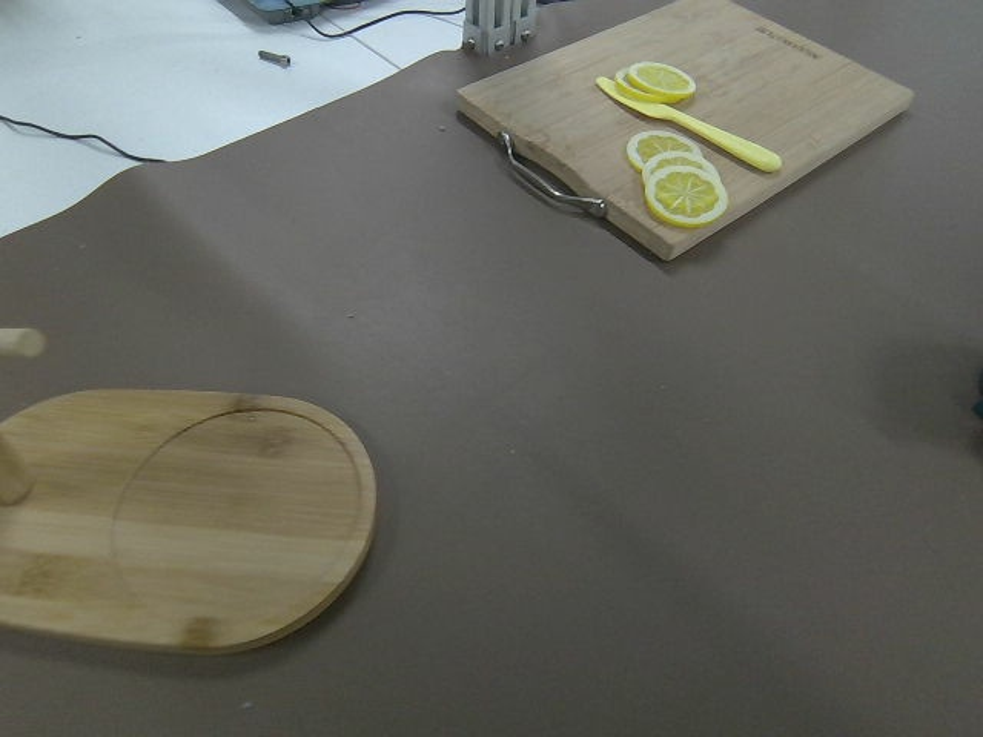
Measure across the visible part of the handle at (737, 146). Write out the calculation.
Real size: about 9.8 cm
Edge pixels: (669, 112), (779, 167)
Size in pixels = sqrt((779 - 669)^2 + (167 - 112)^2) = 123 px
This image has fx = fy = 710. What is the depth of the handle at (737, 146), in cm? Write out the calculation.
Depth = focal length * real size / size in pixels = 710 * 9.8 / 123 = 56.6 cm
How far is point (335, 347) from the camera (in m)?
0.436
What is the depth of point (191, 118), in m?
0.757
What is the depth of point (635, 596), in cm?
34.6
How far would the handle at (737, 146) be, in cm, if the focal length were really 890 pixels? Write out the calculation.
Depth = focal length * real size / size in pixels = 890 * 9.8 / 123 = 70.9 cm
